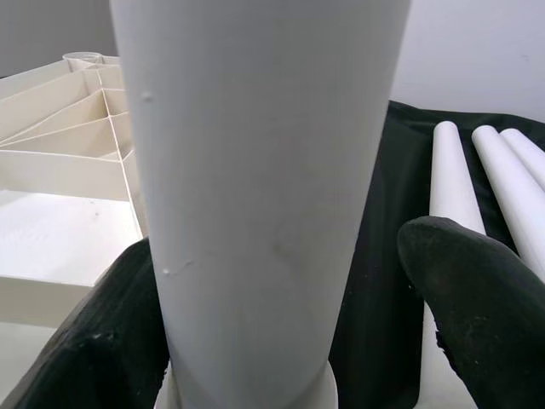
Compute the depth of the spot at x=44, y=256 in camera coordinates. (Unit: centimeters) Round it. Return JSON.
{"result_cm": 22}
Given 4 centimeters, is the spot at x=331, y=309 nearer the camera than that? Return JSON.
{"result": false}
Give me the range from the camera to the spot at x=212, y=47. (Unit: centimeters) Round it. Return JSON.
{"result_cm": 5}
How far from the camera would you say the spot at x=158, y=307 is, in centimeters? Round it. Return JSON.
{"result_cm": 7}
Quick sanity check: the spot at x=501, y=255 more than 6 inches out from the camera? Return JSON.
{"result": false}
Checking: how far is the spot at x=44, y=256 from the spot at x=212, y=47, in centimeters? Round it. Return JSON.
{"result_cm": 23}
